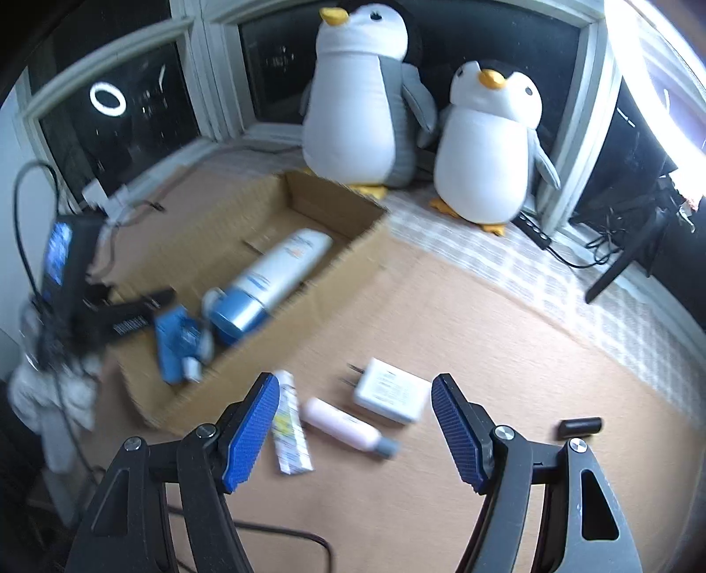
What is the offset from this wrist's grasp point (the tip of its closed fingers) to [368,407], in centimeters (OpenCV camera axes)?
(0.9, 3.8, 6.1)

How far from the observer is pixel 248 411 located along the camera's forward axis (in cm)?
8.4

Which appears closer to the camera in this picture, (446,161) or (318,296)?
(318,296)

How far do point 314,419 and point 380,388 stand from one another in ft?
0.172

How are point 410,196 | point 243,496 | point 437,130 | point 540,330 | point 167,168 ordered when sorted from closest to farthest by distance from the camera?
point 243,496 → point 540,330 → point 437,130 → point 410,196 → point 167,168

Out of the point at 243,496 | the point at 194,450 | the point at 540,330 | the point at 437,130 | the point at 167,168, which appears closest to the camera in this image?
the point at 194,450

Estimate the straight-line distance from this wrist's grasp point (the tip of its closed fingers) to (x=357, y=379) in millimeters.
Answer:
90

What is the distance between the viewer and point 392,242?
30.0cm

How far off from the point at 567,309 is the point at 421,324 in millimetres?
186

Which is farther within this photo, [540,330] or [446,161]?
[446,161]

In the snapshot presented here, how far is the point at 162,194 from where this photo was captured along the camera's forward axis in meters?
0.422

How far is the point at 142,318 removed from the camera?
0.189 metres

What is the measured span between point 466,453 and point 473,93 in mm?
312

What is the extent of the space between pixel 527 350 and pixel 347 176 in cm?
30.4

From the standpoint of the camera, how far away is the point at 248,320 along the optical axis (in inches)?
7.87

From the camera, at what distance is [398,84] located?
0.241 meters

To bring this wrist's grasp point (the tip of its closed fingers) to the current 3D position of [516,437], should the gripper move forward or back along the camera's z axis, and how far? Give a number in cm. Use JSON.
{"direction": "back", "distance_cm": 6.4}

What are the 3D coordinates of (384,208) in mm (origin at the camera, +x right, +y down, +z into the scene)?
(27, -88, 231)

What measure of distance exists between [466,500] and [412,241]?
267 mm

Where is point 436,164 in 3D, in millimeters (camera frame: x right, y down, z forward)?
(102, -178, 298)

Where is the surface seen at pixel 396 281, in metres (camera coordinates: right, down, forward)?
(0.041, -0.025, 0.270)

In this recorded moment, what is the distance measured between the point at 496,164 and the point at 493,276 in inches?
4.94

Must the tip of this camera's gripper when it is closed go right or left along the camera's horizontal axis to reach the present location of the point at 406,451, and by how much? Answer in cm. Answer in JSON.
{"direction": "right", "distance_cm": 3.8}

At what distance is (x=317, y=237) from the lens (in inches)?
10.48

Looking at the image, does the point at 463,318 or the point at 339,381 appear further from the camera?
the point at 463,318

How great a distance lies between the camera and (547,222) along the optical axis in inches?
11.93

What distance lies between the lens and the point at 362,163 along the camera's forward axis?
0.315 meters
